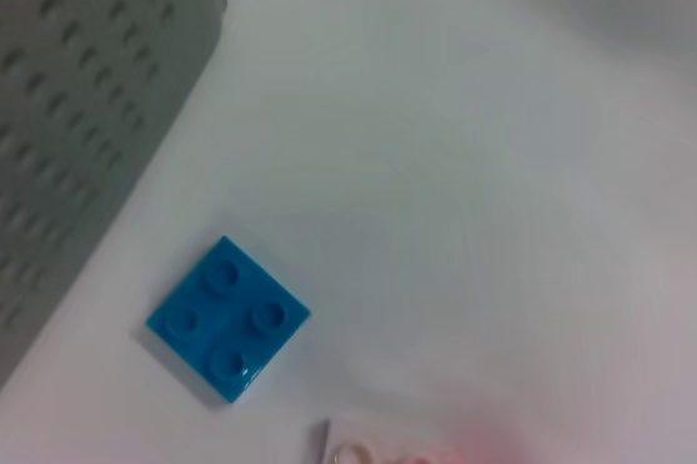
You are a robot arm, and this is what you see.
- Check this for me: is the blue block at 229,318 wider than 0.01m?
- yes
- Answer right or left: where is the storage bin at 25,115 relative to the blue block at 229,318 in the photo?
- left
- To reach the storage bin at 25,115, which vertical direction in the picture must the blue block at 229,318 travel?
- up
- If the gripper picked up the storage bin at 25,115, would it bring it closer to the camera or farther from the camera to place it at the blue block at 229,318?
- farther
